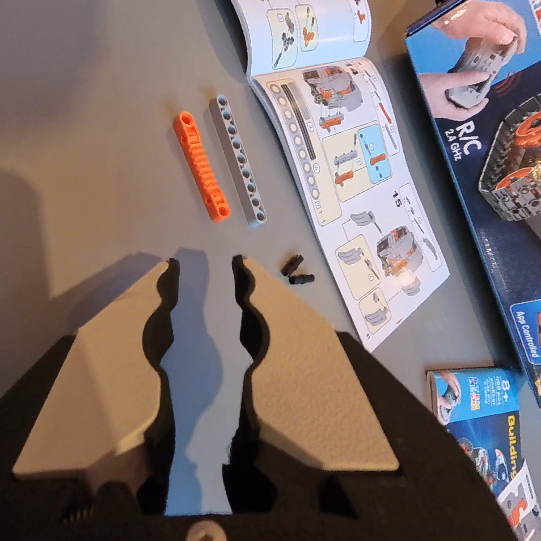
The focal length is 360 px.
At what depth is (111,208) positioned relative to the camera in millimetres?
153

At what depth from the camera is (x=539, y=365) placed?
1.050ft

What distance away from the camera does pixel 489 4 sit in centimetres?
27.9

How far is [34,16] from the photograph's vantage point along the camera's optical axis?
0.485ft

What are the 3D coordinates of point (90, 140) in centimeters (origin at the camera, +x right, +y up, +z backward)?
(-8.1, 5.8, -15.3)

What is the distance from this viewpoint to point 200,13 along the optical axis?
0.682 ft

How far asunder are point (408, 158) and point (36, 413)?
12.59 inches

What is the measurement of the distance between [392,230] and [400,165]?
57mm

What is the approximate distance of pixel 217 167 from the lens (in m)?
0.195

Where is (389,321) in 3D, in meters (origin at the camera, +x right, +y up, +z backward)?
(0.077, -0.036, -0.262)

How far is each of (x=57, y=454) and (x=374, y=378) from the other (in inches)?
2.67

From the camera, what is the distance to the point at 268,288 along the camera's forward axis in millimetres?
115

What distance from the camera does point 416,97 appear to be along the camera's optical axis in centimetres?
34.5

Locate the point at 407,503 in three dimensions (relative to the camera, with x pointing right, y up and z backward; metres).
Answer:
(0.021, -0.038, -0.061)

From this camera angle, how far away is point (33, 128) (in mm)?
139
